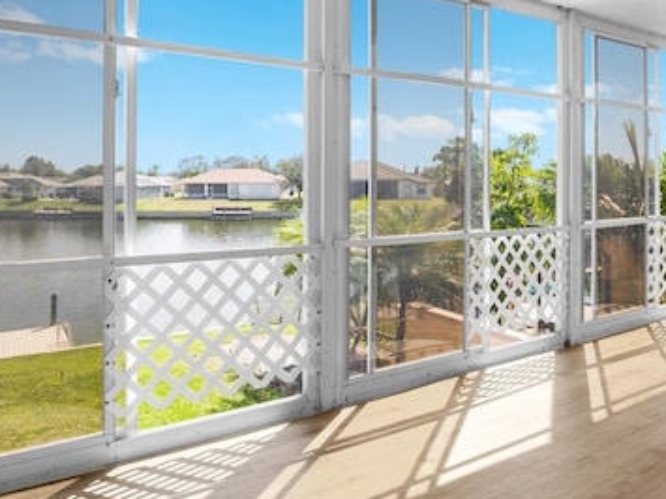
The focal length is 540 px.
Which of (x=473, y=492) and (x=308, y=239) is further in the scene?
(x=308, y=239)

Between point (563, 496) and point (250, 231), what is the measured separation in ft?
5.74

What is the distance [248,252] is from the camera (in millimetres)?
2693

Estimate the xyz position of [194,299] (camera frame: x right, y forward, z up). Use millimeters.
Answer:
(-655, 2549, -229)

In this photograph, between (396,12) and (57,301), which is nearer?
(57,301)

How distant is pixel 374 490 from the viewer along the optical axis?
2.19 m

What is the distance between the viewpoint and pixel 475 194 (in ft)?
11.9

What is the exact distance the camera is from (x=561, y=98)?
3.92m

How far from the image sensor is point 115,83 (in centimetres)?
228

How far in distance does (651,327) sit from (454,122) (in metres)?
2.65

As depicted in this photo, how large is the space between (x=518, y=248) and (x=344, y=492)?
2.32 meters

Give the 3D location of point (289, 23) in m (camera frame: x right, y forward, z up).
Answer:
(-0.23, 2.78, 1.19)

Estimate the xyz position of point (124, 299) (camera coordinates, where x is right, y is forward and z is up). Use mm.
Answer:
(-917, 2372, -214)

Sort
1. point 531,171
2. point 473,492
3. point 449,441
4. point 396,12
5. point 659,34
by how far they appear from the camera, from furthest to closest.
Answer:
point 659,34 → point 531,171 → point 396,12 → point 449,441 → point 473,492

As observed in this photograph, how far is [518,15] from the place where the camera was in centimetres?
378

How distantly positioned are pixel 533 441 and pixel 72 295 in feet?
7.15

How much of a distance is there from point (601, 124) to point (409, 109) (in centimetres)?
199

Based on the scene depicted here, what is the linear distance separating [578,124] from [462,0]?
135 centimetres

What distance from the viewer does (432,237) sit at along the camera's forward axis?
131 inches

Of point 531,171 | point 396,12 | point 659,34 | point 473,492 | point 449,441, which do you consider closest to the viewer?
point 473,492

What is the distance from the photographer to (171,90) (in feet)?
8.01

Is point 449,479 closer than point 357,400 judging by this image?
Yes

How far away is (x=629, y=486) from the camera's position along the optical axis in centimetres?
223
